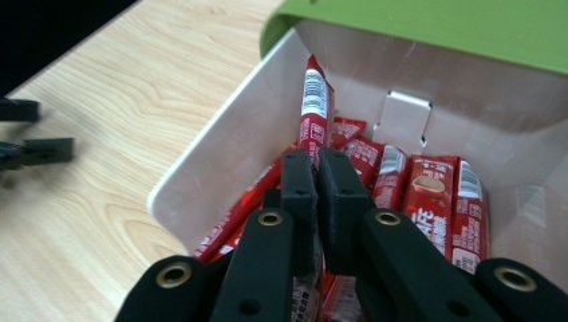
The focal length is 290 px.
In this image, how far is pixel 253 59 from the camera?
0.332 meters

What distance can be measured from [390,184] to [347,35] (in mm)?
83

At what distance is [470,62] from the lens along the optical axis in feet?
0.422

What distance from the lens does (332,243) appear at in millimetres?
79

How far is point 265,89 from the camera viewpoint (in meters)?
0.152

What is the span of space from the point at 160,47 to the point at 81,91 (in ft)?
0.358

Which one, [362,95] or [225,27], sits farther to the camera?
[225,27]

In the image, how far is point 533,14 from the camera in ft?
0.398

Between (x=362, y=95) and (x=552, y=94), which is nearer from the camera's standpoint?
(x=552, y=94)

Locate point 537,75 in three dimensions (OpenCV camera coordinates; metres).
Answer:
(0.103, -0.034, 0.117)

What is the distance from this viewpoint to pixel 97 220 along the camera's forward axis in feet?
0.811

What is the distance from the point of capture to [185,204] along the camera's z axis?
0.129 metres

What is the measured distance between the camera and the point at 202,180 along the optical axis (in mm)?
134

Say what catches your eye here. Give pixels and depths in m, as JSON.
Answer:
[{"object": "white box", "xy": [202, 164], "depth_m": 0.131}]

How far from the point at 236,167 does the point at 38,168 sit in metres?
0.263

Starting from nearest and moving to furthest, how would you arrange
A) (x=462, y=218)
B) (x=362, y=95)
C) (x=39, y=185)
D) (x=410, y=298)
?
(x=410, y=298), (x=462, y=218), (x=362, y=95), (x=39, y=185)

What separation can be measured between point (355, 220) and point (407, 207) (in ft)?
0.279

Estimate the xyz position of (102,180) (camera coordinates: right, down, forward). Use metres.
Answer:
(-0.169, 0.018, 0.271)
